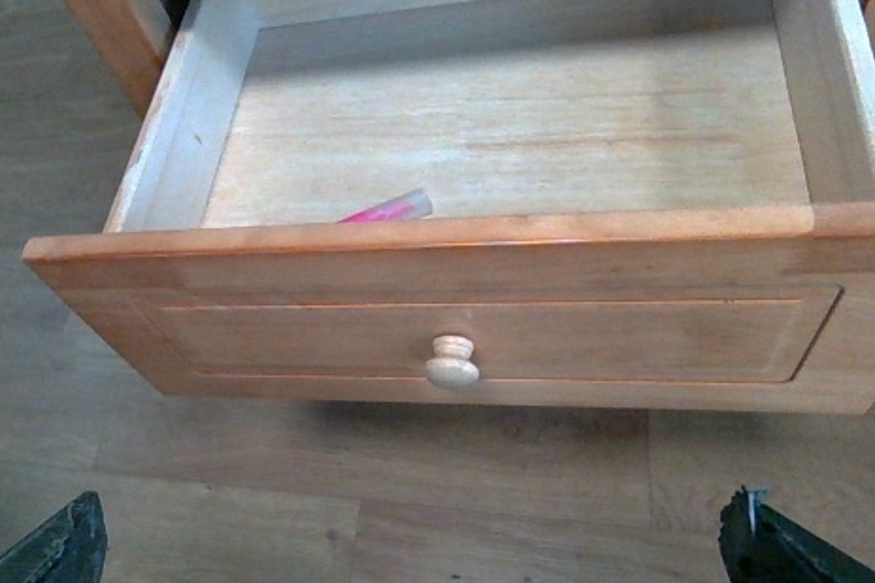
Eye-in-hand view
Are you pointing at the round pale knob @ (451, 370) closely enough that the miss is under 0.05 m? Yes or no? no
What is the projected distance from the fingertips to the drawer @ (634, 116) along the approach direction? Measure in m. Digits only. 0.353
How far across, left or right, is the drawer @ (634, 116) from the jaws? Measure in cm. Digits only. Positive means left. -15.8
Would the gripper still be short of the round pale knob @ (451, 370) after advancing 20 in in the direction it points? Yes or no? no
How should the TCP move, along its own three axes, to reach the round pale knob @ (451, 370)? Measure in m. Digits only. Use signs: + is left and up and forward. -0.042, -0.108, 0.207
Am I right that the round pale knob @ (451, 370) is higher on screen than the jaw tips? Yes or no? yes
